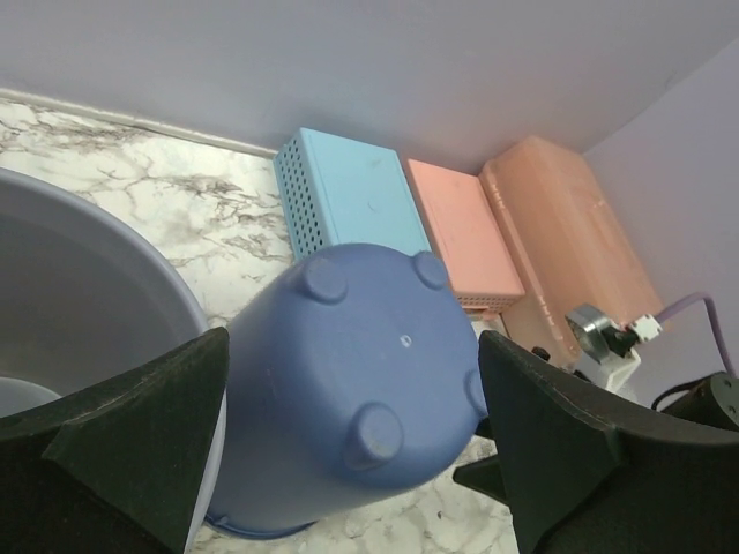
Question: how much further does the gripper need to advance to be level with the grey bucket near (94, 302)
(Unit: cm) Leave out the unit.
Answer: 9.6

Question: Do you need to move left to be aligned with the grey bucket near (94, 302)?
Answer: Yes

